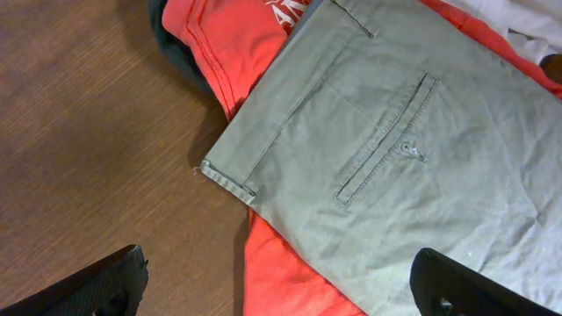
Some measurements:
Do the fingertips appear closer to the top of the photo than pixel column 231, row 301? Yes.
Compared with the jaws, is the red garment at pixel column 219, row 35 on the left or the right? Left.
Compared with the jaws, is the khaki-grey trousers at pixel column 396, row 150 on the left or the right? Right.
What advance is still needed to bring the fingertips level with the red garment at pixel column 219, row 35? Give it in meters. 0.155 m.
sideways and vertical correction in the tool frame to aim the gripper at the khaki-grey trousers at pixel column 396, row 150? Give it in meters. Right by 0.098 m, down by 0.023 m.
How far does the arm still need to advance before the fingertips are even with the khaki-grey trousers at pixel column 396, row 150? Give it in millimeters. 148 mm.
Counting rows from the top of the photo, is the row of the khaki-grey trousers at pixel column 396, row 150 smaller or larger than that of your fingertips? Smaller.
